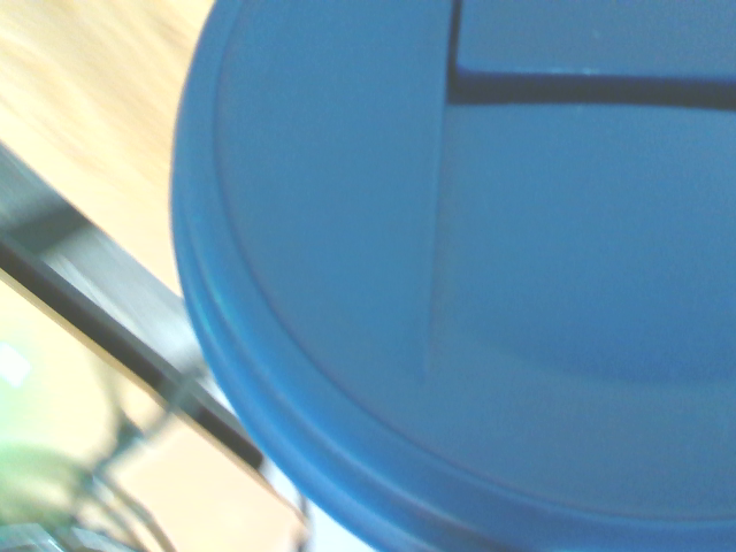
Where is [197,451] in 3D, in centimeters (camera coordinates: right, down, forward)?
(-13.7, 14.4, 55.6)

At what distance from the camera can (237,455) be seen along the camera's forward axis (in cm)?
56.0

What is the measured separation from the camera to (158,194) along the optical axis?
0.364 m

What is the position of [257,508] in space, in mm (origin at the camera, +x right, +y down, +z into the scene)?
(-92, 197, 576)

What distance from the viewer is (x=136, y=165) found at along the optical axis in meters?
0.359

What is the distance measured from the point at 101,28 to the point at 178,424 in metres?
0.317

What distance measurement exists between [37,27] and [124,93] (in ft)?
0.162

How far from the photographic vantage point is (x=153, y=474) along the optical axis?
21.99 inches

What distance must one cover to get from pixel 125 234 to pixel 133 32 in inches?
3.99

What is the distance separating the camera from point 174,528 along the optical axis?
0.575 meters

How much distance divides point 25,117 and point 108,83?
0.150 ft

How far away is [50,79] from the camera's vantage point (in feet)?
1.133

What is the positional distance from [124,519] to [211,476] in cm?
7.5

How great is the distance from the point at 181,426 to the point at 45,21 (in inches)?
12.66

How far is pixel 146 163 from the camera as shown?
35.9cm

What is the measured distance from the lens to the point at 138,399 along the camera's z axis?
53.2 centimetres

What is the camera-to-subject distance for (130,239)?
14.61 inches

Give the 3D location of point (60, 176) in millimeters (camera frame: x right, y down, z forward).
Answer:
(-158, -48, 361)
